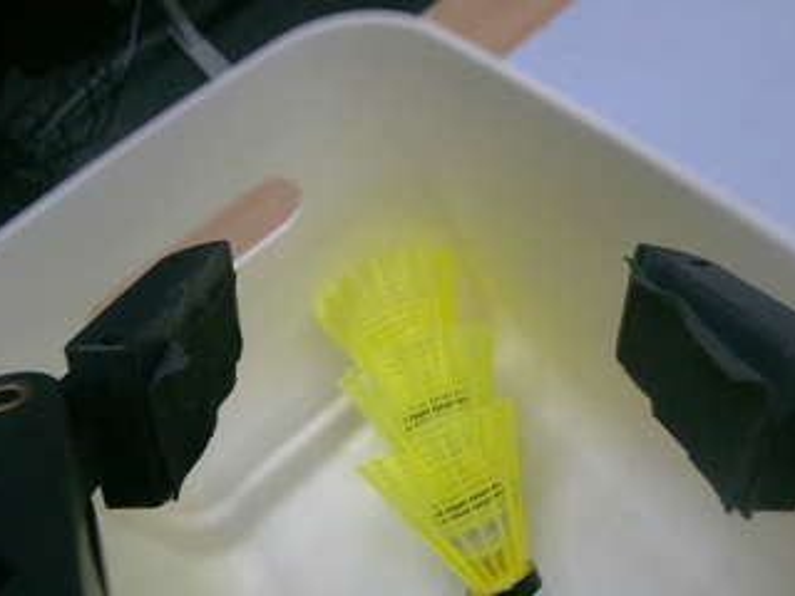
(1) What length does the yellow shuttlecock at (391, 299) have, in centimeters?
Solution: 5.8 cm
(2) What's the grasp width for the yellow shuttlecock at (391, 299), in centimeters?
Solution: 3.4 cm
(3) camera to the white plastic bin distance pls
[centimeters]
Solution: 18.0 cm
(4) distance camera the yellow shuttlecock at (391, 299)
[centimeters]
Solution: 21.8 cm
